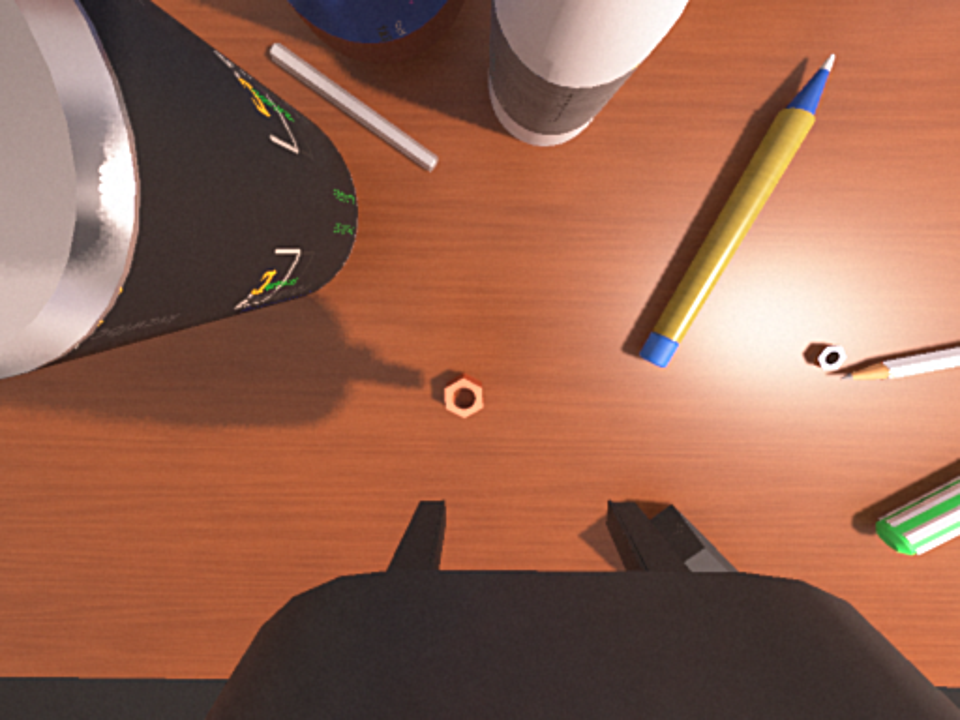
<question>What translation, sideways and vertical only, points the jaws at the nut at (831, 359)?</question>
<answer>141 mm right; 24 mm up</answer>
<question>What translation, sideways and vertical only, points the jaws at the marker at (735, 218)?</question>
<answer>82 mm right; 81 mm up</answer>
<question>What translation, sideways and vertical only, points the jaws at the can?</question>
<answer>61 mm left; 78 mm up</answer>
<question>What translation, sideways and vertical only, points the jaws at the driver bit at (353, 105)?</question>
<answer>60 mm left; 120 mm up</answer>
